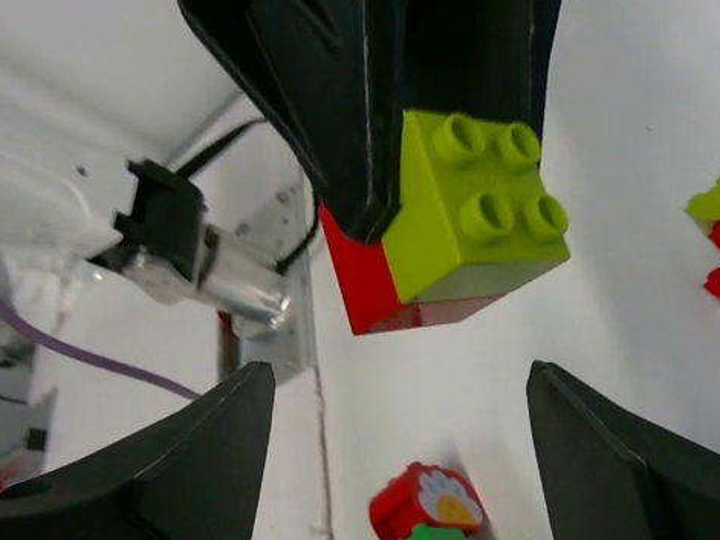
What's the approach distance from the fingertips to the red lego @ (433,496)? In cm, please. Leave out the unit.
4.6
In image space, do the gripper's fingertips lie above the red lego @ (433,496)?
yes
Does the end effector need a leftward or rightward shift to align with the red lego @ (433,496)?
right
